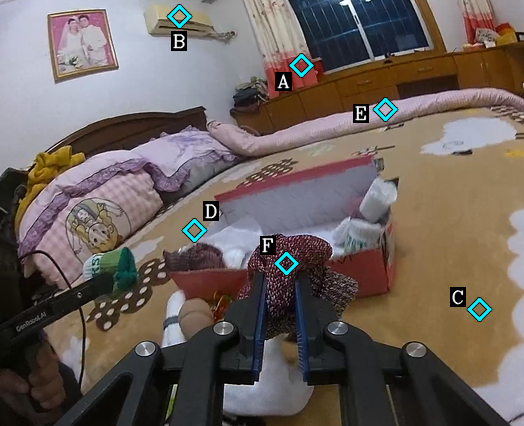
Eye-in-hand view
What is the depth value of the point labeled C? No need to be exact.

about 5 in

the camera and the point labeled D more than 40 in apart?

no

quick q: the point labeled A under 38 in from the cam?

no

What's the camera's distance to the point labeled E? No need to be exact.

about 38 in

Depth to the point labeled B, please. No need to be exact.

about 71 in

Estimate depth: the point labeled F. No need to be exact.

about 5 in

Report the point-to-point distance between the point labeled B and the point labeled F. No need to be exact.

about 105 in

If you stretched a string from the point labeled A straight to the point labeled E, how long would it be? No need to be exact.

about 64 in

